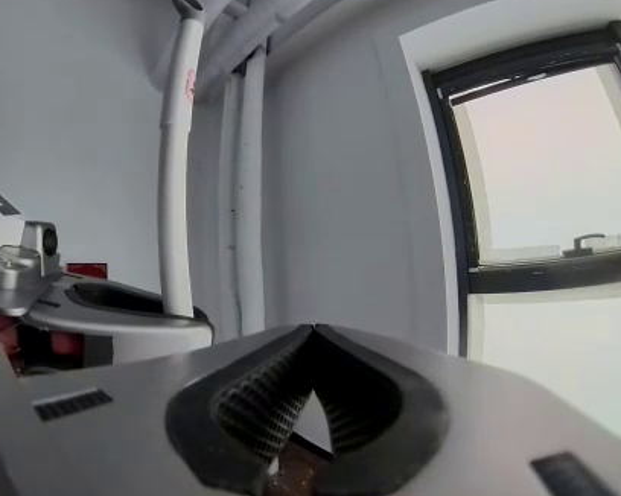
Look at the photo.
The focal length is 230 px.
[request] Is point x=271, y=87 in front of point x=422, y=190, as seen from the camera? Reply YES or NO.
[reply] NO
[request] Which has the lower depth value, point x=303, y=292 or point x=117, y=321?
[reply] point x=117, y=321
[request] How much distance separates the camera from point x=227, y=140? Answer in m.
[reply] 0.950
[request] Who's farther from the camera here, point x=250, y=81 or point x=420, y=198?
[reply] point x=250, y=81
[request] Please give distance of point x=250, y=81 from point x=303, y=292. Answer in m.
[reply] 0.962
